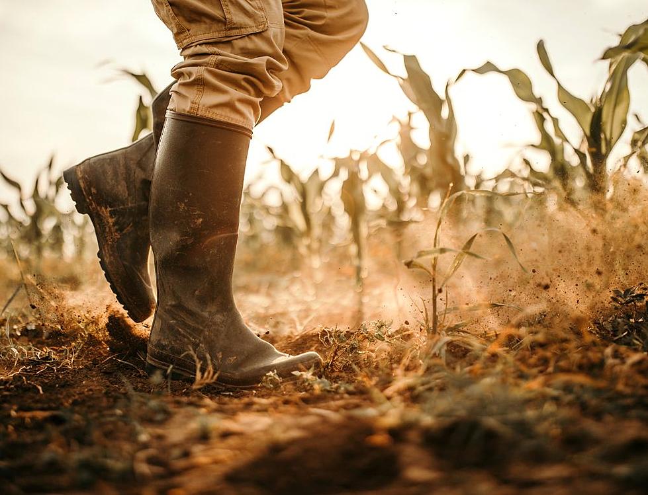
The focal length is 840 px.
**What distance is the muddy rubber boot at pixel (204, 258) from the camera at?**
4.1 ft

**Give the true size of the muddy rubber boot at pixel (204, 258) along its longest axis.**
1.3 ft

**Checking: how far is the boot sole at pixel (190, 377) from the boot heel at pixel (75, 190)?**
1.3 ft

